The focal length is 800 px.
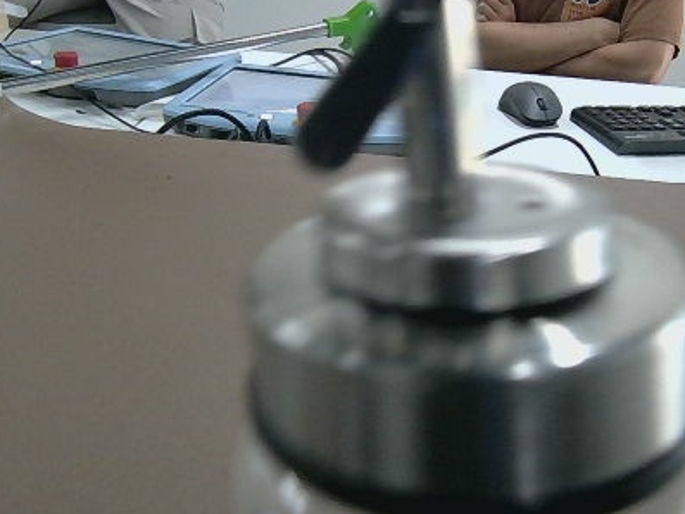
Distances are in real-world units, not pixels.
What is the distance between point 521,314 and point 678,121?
848 millimetres

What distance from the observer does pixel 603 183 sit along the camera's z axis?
0.56 m

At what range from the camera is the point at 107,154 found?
0.56m

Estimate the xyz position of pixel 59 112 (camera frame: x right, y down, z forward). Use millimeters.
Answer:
(-323, -165, 928)

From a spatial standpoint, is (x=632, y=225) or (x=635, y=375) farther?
(x=632, y=225)

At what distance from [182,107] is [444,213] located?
706 mm

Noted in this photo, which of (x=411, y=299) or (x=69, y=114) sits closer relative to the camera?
(x=411, y=299)

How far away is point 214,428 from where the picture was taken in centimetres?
31.6

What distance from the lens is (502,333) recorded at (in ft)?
0.72

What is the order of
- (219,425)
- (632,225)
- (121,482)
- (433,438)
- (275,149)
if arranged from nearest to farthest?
(433,438) < (121,482) < (219,425) < (632,225) < (275,149)

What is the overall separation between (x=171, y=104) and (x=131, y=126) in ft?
0.16

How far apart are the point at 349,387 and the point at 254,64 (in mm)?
946

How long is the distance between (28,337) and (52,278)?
0.05 m

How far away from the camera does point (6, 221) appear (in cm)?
46.3

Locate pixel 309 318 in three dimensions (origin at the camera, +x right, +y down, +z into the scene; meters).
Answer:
(-0.010, 0.018, 0.244)

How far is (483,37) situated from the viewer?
135.6 cm

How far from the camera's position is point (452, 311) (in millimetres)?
222

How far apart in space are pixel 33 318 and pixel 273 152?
24.1 centimetres

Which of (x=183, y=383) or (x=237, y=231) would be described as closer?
(x=183, y=383)

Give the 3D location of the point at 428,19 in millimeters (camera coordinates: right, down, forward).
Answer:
(23, -64, 212)

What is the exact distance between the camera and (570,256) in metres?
0.24

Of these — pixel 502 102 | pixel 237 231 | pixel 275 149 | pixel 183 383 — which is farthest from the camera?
pixel 502 102

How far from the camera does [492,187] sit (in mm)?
257
